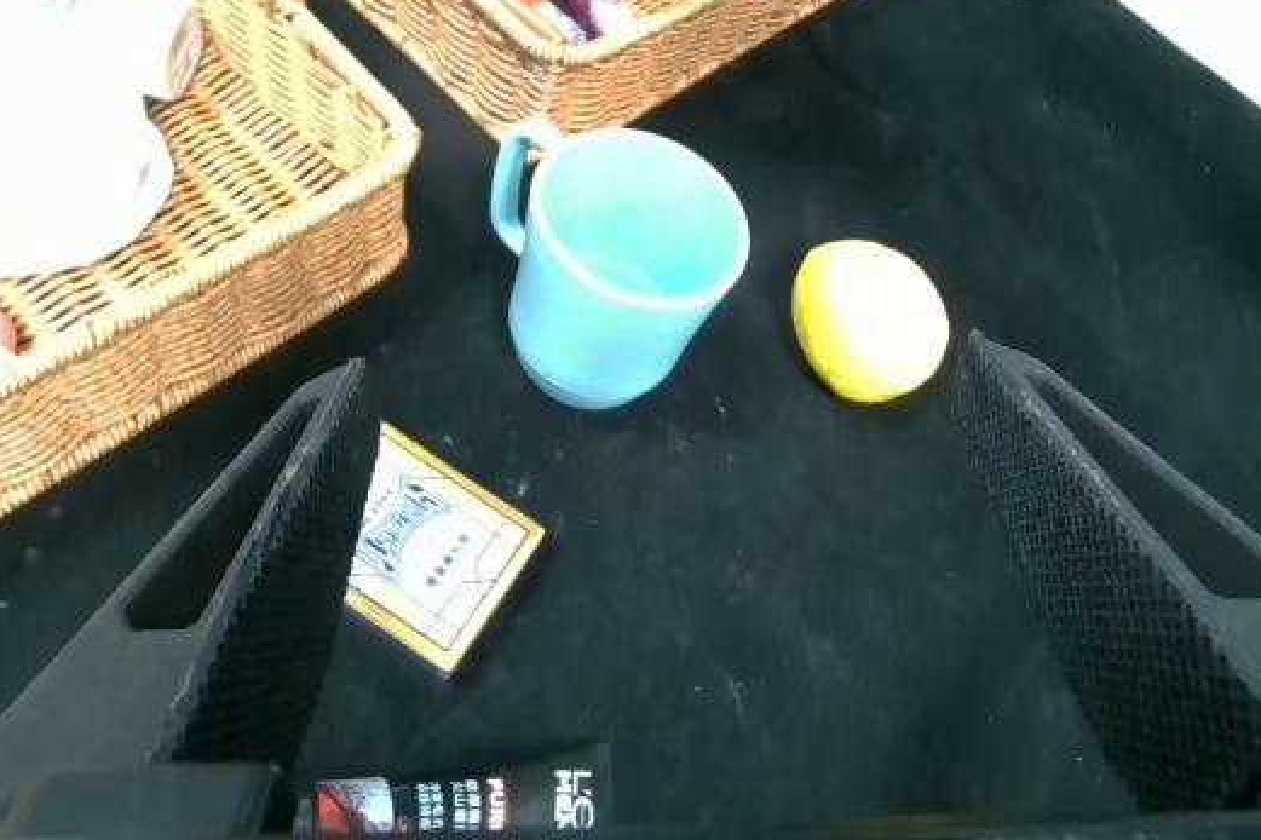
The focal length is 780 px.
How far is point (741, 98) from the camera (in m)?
0.462
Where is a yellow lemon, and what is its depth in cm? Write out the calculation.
Pixel: (872, 320)
Edge pixels: (871, 240), (871, 403)
Size in the image = 403 − 240 = 163 px
Real size ≈ 7.4 cm
Depth = focal length × real size ÷ size in the image = 780 × 7.4 ÷ 163 = 35.4 cm
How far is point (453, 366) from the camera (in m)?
0.335
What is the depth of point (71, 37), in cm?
31.3
